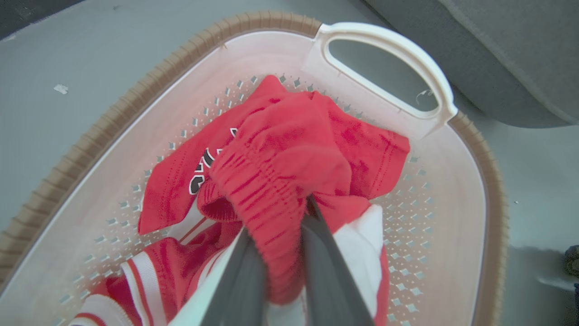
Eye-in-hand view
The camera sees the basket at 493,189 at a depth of 13.6 centimetres.
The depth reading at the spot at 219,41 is 14.0 centimetres.
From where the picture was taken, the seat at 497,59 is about 24.6 centimetres away.
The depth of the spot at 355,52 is 37.6 centimetres.
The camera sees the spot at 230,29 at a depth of 13.7 centimetres.
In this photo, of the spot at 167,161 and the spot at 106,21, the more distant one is the spot at 106,21.
